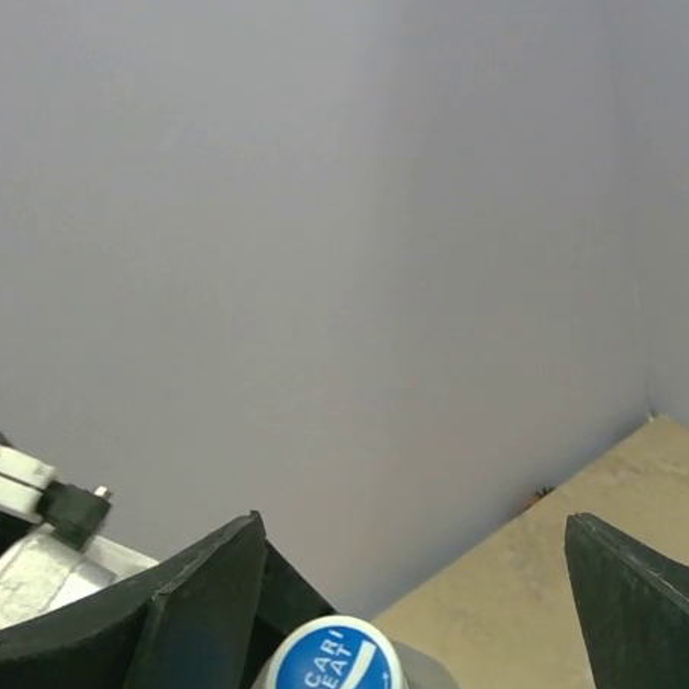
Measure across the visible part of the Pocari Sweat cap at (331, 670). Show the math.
True size ~ 2.8 cm
Edge pixels: (268, 670), (402, 670)
Apparent size = 402 - 268 = 134 px
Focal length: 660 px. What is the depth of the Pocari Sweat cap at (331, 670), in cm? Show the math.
Distance = focal length * true size / apparent size = 660 * 2.8 / 134 = 13.8 cm
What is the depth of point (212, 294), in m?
0.602
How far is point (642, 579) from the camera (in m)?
0.097
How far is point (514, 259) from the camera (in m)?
0.756
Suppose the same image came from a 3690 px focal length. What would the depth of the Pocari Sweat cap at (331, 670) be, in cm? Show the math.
Distance = focal length * true size / apparent size = 3690 * 2.8 / 134 = 77.1 cm
